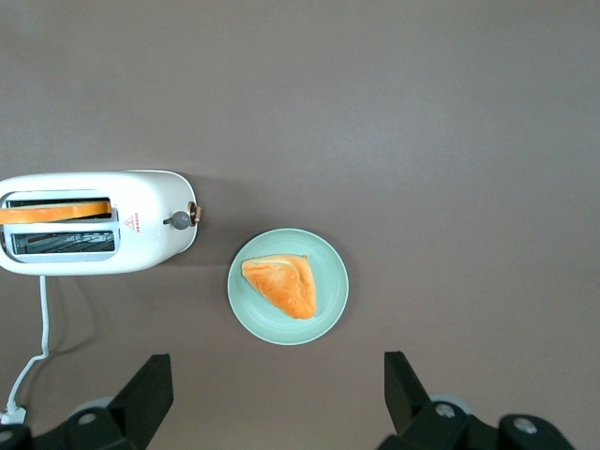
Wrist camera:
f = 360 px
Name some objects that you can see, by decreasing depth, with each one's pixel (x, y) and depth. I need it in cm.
1. light green plate: [263, 321], 61.4 cm
2. bread slice: [286, 280], 56.6 cm
3. white toaster: [154, 216], 44.2 cm
4. bread slice: [53, 212], 39.0 cm

